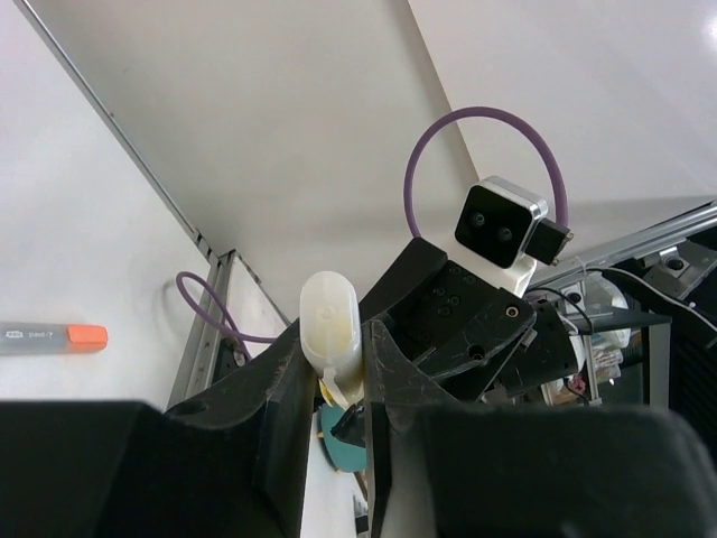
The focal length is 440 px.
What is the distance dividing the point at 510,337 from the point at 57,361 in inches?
13.81

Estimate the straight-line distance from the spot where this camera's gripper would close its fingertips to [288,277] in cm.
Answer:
73.3

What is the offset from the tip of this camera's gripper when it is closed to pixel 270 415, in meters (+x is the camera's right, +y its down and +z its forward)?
(-0.008, 0.005, -0.079)

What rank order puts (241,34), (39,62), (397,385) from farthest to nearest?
(241,34), (39,62), (397,385)

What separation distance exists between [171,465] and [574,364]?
0.297m

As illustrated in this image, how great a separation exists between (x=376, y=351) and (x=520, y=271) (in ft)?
0.568

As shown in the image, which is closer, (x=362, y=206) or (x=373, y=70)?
(x=373, y=70)

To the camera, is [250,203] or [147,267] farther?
[250,203]

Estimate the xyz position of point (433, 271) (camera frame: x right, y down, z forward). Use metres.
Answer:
(0.044, -0.002, 0.244)

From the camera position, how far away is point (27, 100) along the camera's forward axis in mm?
435

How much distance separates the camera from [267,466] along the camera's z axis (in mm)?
65

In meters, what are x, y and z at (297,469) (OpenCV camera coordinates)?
(-0.013, 0.043, 0.097)

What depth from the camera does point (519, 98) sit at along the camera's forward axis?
66.3 centimetres

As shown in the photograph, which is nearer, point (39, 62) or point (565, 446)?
point (565, 446)

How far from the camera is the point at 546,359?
11.44 inches

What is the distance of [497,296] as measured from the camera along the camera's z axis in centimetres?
23.3

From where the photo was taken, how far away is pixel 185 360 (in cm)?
52.6

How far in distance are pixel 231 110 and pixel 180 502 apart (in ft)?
2.357

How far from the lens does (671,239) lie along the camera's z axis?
755mm

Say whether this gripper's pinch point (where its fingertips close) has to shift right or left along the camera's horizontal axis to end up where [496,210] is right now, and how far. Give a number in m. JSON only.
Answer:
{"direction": "right", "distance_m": 0.086}

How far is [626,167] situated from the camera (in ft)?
2.362

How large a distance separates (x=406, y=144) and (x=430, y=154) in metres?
0.045

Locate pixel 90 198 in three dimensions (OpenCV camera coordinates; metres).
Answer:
(-0.286, -0.083, 0.470)

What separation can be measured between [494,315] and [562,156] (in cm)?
59.6

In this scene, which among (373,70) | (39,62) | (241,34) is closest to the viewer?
(39,62)

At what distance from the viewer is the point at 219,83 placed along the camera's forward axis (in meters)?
0.657

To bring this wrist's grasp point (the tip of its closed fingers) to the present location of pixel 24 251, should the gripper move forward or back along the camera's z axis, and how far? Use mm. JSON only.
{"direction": "forward", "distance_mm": 214}
